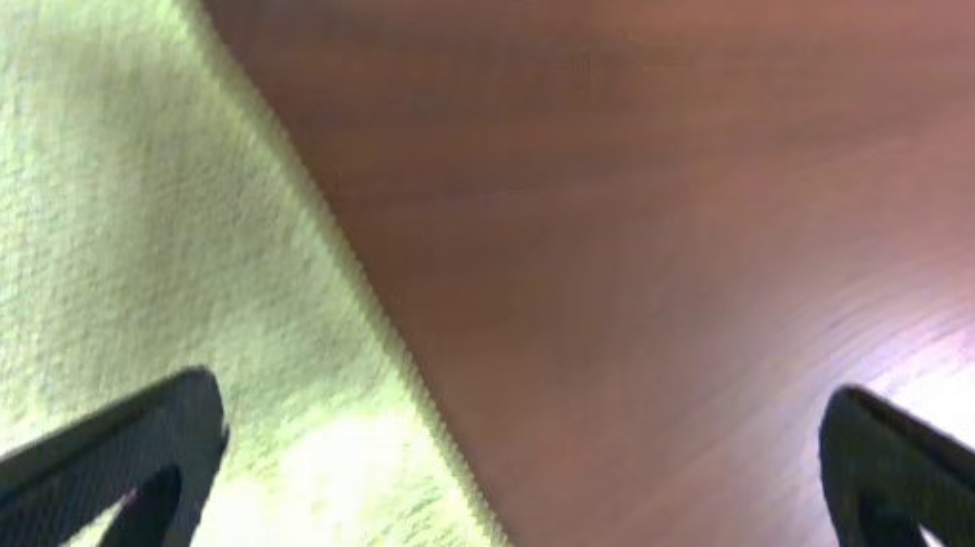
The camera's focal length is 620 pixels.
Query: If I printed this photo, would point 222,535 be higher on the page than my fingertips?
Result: No.
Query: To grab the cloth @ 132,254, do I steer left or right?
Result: Left.
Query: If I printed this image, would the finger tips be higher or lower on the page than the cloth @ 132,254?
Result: Lower.
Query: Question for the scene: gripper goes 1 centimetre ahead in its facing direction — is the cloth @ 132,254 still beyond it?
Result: Yes.
